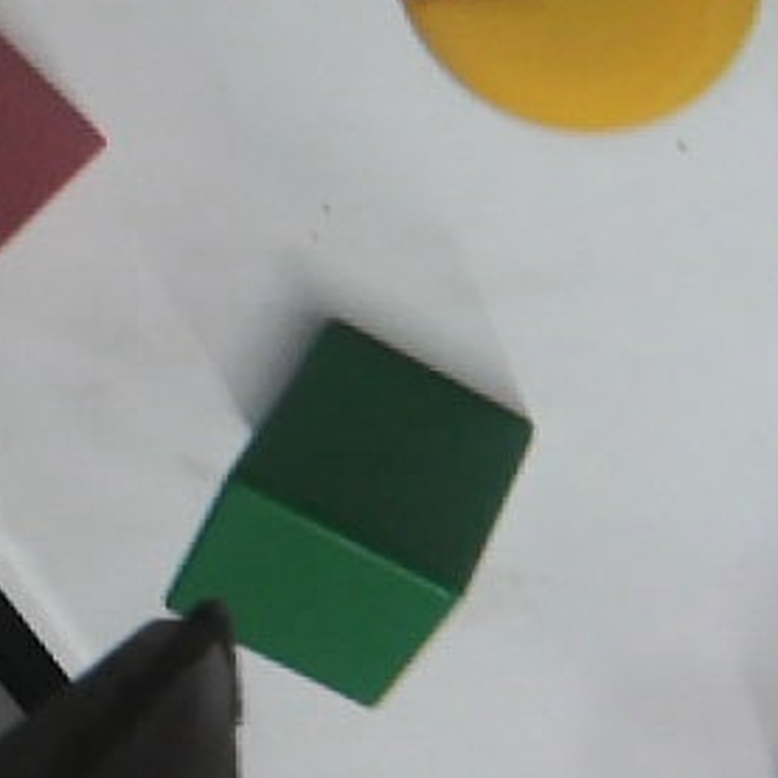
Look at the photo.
Can you estimate how long the green cube is in centimetres? Digits only.
6.4
Please report the distance between the lens and the green cube. I need it in centimetres. Digits only.
24.3
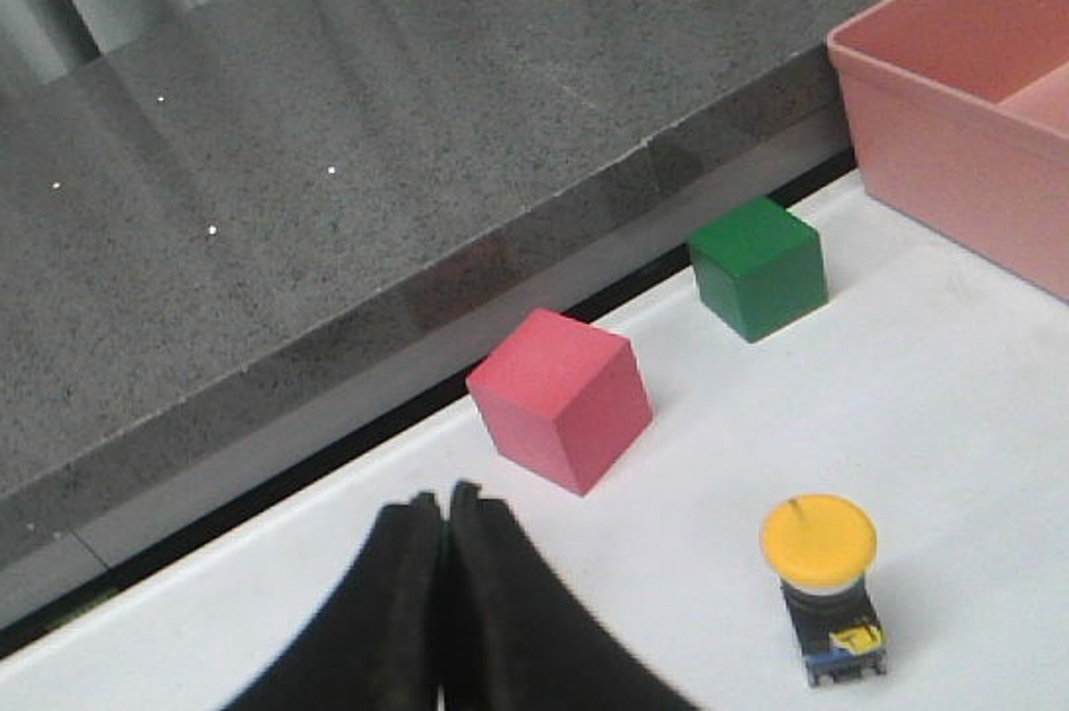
Please report the distance between the lens and the green cube located at (757, 256). I need it in centimetres. Digits only.
49.0
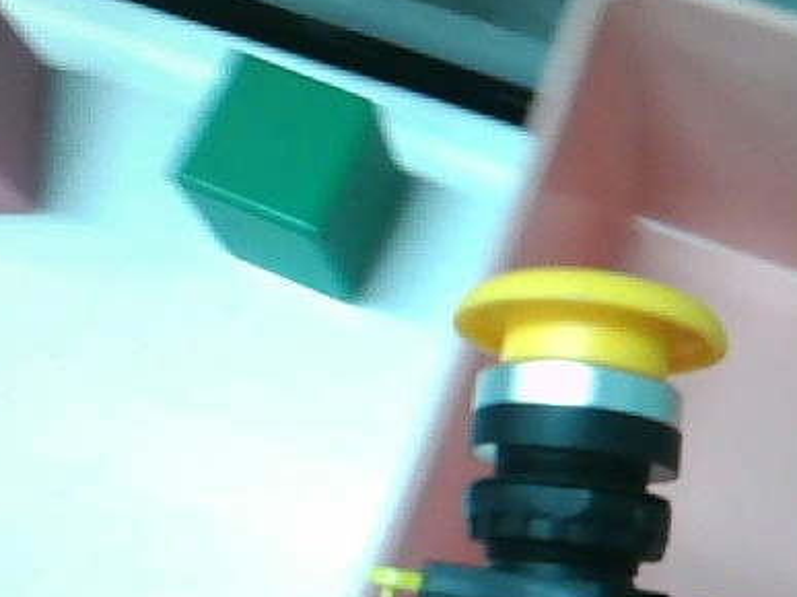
Please report the distance between the lens and the green cube. I need it in centimetres. Digits only.
30.2
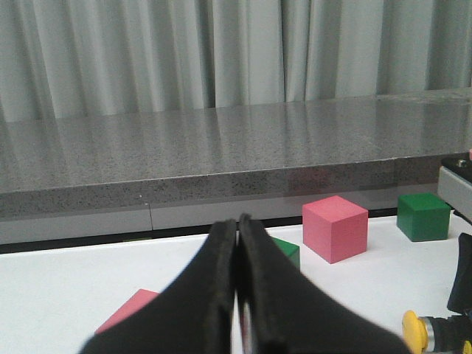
Please report the distance between the lens and the pink cube located at (335, 221). I need it in centimetres. Digits only.
44.6
